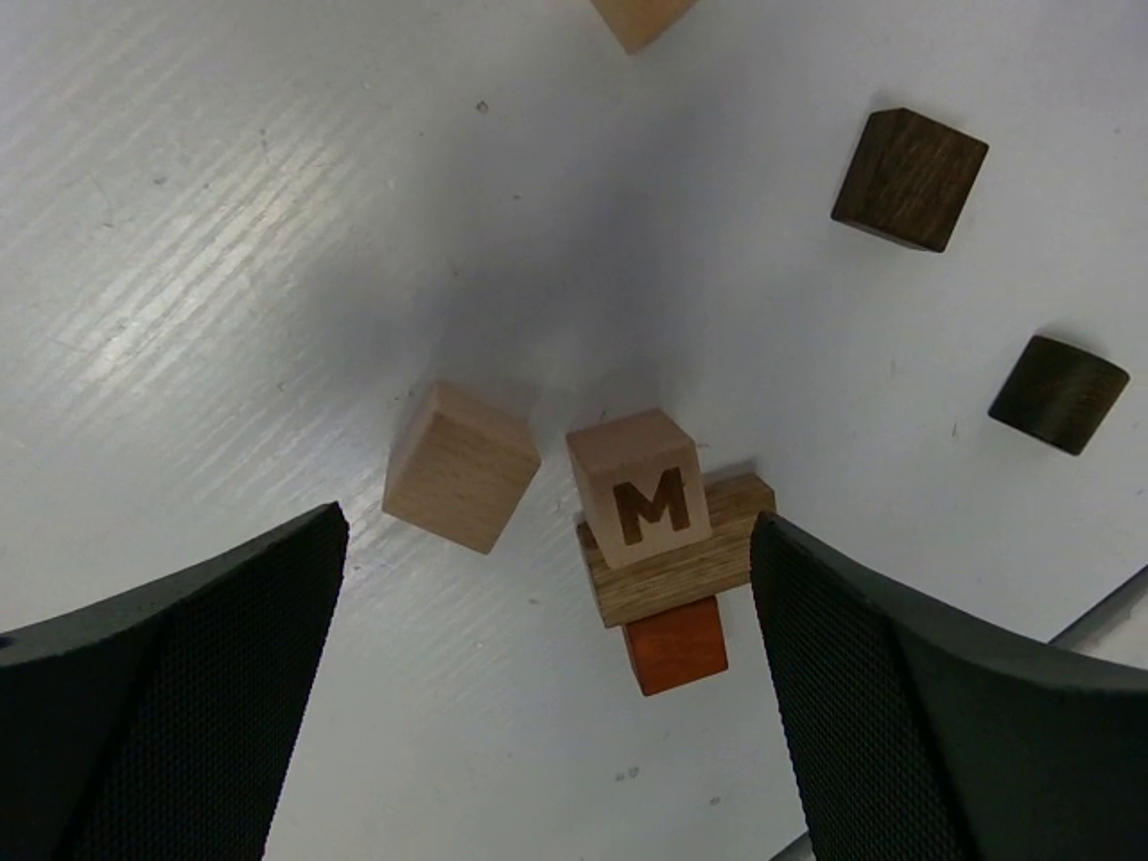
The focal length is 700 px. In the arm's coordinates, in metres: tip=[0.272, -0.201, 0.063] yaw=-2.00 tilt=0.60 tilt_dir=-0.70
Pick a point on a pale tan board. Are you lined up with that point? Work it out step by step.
Pale tan board: at (695, 573)
Going straight down, the gripper lands at: (527, 469)
Gap right in the image: about 0.053 m
Gap up in the image: about -0.042 m
Image right, in the arm's axes = (cos(yaw), sin(yaw)) = (cos(-2.00), sin(-2.00)) = (-0.416, -0.909)
Image up, in the arm's axes = (-sin(yaw), cos(yaw)) = (0.909, -0.416)
Move = gap right * image right + gap up * image up = 0.053 * (-0.416, -0.909) + (-0.042) * (0.909, -0.416) = (-0.060, -0.031) m
New position = tip + move = (0.272, -0.201) + (-0.060, -0.031) = (0.212, -0.232) m
Length of the move = sqrt((-0.060)^2 + (-0.031)^2) = 0.068 m
Lined up (within 0.02 m)? 0.068 >= 0.02, so no
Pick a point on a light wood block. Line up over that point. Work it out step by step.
Light wood block: at (463, 461)
Going straight down, the gripper lands at: (527, 469)
Gap right in the image: about -0.016 m
Gap up in the image: about 0.003 m
Image right, in the arm's axes = (cos(yaw), sin(yaw)) = (cos(-2.00), sin(-2.00)) = (-0.416, -0.909)
Image up, in the arm's axes = (-sin(yaw), cos(yaw)) = (0.909, -0.416)
Move = gap right * image right + gap up * image up = -0.016 * (-0.416, -0.909) + 0.003 * (0.909, -0.416) = (0.009, 0.013) m
New position = tip + move = (0.272, -0.201) + (0.009, 0.013) = (0.281, -0.188) m
Length of the move = sqrt(0.009^2 + 0.013^2) = 0.016 m
Already lined up (within 0.02 m)? 0.016 < 0.02, so yes
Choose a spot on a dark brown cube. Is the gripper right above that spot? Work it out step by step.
Dark brown cube: at (915, 165)
Going straight down, the gripper lands at: (527, 469)
Gap right in the image: about 0.105 m
Gap up in the image: about 0.076 m
Image right, in the arm's axes = (cos(yaw), sin(yaw)) = (cos(-2.00), sin(-2.00)) = (-0.416, -0.909)
Image up, in the arm's axes = (-sin(yaw), cos(yaw)) = (0.909, -0.416)
Move = gap right * image right + gap up * image up = 0.105 * (-0.416, -0.909) + 0.076 * (0.909, -0.416) = (0.025, -0.127) m
New position = tip + move = (0.272, -0.201) + (0.025, -0.127) = (0.297, -0.328) m
Length of the move = sqrt(0.025^2 + (-0.127)^2) = 0.129 m
Lined up (within 0.02 m)? 0.129 >= 0.02, so no
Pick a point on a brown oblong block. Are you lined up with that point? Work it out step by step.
Brown oblong block: at (1062, 390)
Going straight down, the gripper lands at: (527, 469)
Gap right in the image: about 0.173 m
Gap up in the image: about 0.011 m
Image right, in the arm's axes = (cos(yaw), sin(yaw)) = (cos(-2.00), sin(-2.00)) = (-0.416, -0.909)
Image up, in the arm's axes = (-sin(yaw), cos(yaw)) = (0.909, -0.416)
Move = gap right * image right + gap up * image up = 0.173 * (-0.416, -0.909) + 0.011 * (0.909, -0.416) = (-0.062, -0.162) m
New position = tip + move = (0.272, -0.201) + (-0.062, -0.162) = (0.210, -0.363) m
Length of the move = sqrt((-0.062)^2 + (-0.162)^2) = 0.173 m
Lined up (within 0.02 m)? 0.173 >= 0.02, so no
